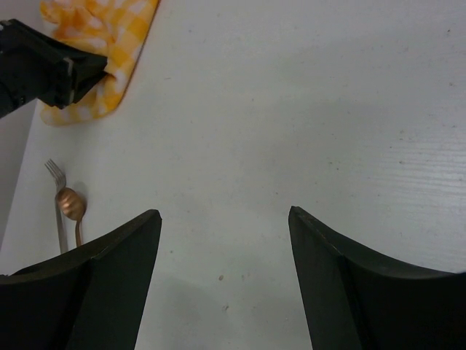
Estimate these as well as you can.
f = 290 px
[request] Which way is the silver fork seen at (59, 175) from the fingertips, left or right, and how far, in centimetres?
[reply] About 28.5 cm to the left, I think.
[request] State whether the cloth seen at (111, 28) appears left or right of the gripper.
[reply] Easy: left.
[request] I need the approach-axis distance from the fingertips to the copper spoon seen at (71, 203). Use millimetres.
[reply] Around 155 mm to go.
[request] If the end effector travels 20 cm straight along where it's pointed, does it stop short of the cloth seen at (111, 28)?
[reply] Yes.
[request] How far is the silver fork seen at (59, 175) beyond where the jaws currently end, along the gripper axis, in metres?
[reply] About 0.228 m along the axis.
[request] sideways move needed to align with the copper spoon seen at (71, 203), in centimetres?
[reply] My estimate is 22.8 cm to the left.
